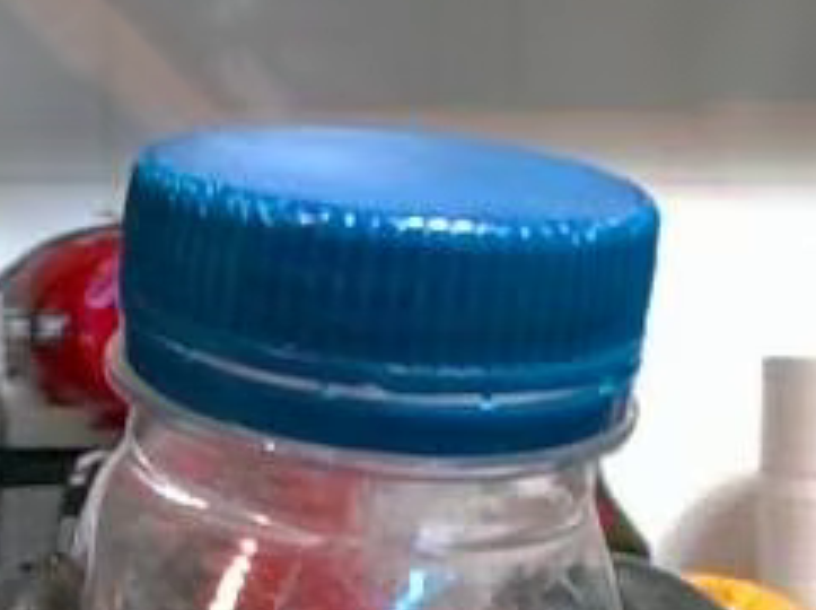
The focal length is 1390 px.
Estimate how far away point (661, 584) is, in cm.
9.3
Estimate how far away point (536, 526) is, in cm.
8.0
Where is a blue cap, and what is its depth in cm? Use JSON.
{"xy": [384, 279], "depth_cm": 6.9}
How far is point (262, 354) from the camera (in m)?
0.07
